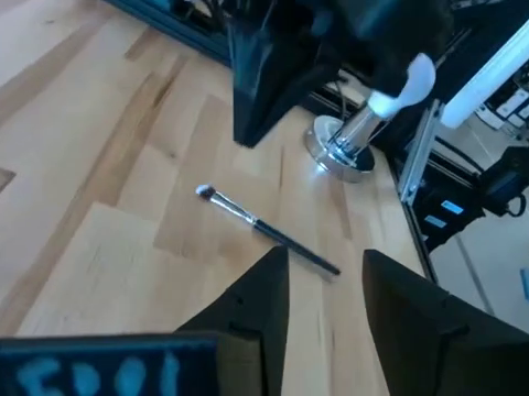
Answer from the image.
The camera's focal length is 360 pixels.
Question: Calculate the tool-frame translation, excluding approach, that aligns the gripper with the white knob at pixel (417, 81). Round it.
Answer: 11 cm to the right and 5 cm up

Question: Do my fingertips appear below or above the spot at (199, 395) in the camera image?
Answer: above

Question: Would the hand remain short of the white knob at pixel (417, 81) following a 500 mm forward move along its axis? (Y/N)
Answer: N

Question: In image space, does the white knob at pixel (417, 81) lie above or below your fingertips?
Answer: above

